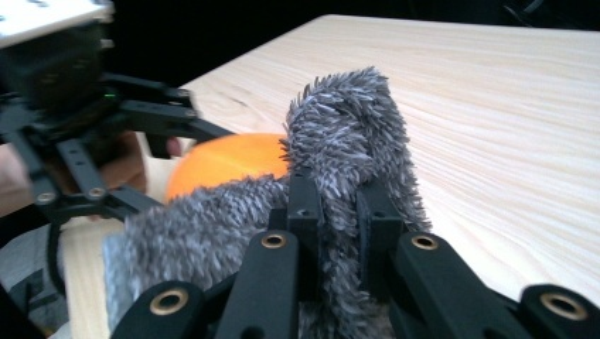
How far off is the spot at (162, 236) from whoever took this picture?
about 89 millimetres
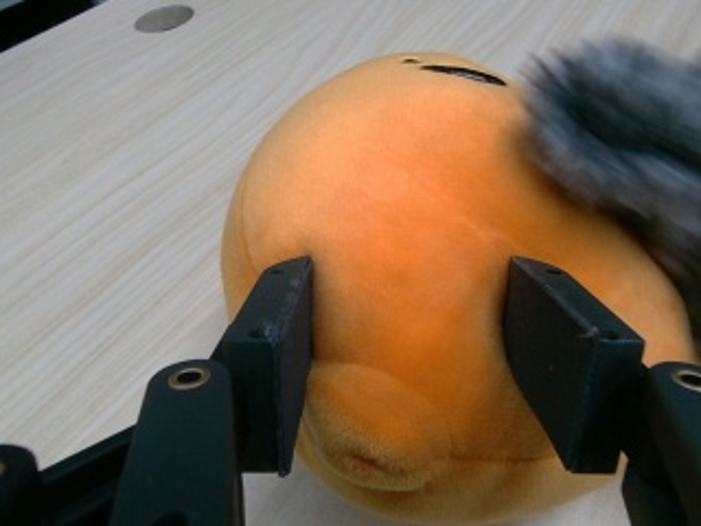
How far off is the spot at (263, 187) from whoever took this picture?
about 110 millimetres
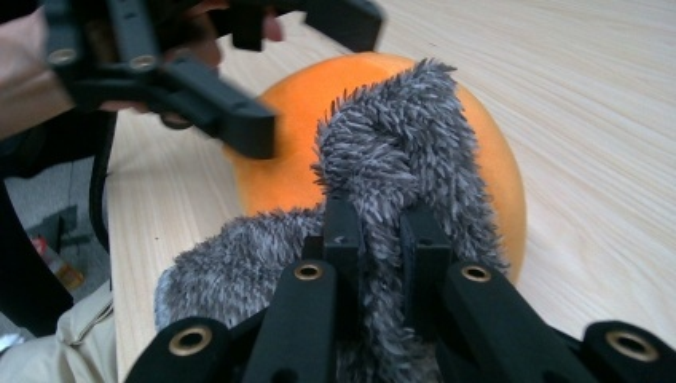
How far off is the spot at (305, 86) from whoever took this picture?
about 144 millimetres
